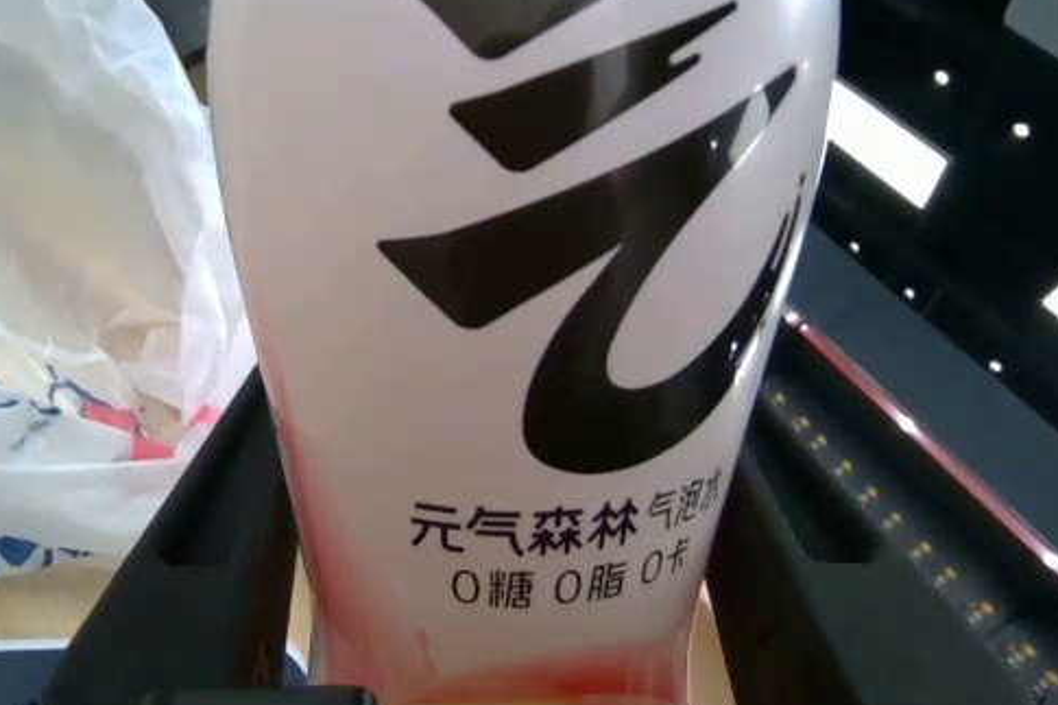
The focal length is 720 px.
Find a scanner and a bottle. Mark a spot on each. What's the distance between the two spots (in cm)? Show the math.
Scanner: at (926, 660), depth ≈ 6.7 cm
Bottle: at (518, 158), depth ≈ 5.5 cm
Offset across the image ≈ 5.9 cm
Depth offset = 6.7 - 5.5 = 1.2 cm
Distance = √(offset across the image² + depth offset²) = √(5.9² + 1.2²) = 6.0 cm
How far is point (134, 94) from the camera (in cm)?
34.5
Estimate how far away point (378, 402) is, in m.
0.067
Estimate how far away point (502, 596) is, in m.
0.076
